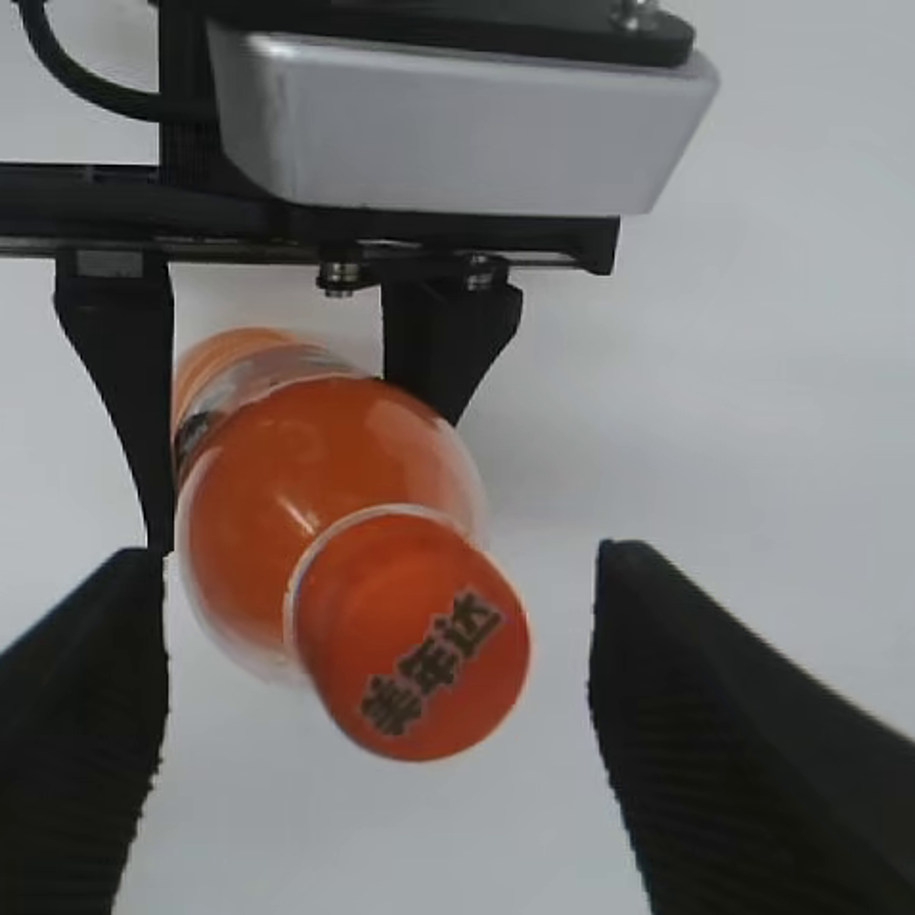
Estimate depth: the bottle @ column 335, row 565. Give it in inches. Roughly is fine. 5 inches
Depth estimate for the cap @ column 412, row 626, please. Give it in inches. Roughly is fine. 5 inches
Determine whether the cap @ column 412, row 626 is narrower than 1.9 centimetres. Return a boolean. false
